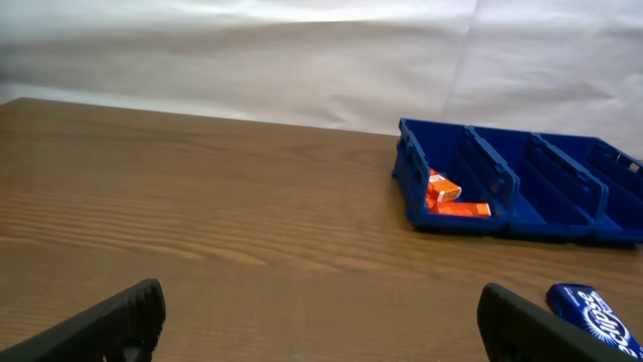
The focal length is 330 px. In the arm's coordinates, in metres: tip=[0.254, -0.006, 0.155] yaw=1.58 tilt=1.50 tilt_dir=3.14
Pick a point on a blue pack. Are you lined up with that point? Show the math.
Blue pack: at (577, 303)
Where the gripper would land if it went straight down: below the image
Error right in the image ≈ 0.235 m
Error up in the image ≈ 0.135 m
Image right, in the arm's axes = (cos(yaw), sin(yaw)) = (cos(1.58), sin(1.58)) = (-0.009, 1.000)
Image up, in the arm's axes = (-sin(yaw), cos(yaw)) = (-1.000, -0.009)
Move = error right × image right + error up × image up = 0.235 × (-0.009, 1.000) + 0.135 × (-1.000, -0.009) = (-0.137, 0.234) m
Target = tip + move = (0.254, -0.006) + (-0.137, 0.234) = (0.117, 0.228) m
Distance to move = √((-0.137)² + 0.234²) = 0.271 m
Lined up (within 0.02 m)? 0.271 ≥ 0.02, so no
